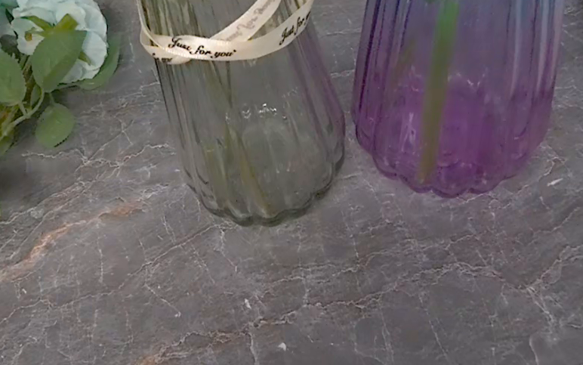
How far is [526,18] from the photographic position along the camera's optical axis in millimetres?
225

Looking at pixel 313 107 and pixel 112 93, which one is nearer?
pixel 313 107

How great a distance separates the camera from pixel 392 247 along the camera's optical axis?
0.302 meters

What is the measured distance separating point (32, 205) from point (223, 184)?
16.0cm

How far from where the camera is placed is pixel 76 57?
1.224 feet

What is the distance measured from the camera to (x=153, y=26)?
0.211m

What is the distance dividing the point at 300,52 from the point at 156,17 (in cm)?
6.9

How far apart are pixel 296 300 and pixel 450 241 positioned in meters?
0.092

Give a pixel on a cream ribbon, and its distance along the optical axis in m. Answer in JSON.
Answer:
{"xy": [232, 35], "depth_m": 0.207}

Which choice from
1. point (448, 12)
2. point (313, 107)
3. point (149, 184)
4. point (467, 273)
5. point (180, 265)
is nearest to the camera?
point (448, 12)

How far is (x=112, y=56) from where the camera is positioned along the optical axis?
0.414 meters

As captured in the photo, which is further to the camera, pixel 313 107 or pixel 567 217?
pixel 567 217

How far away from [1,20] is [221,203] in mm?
254

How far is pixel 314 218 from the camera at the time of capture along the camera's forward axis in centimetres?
31.7

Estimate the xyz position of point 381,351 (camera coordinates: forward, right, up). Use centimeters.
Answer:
(27.4, 4.5, -8.1)

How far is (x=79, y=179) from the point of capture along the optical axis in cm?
35.5

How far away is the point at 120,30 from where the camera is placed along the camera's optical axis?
43.5cm

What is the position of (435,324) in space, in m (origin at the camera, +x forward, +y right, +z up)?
(0.278, 0.073, -0.068)
